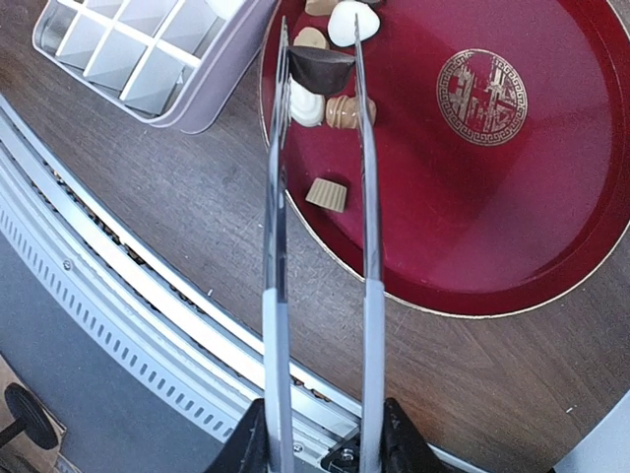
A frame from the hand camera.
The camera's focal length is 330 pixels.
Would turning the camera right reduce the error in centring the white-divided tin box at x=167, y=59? no
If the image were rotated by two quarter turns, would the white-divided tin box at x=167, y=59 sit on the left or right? right
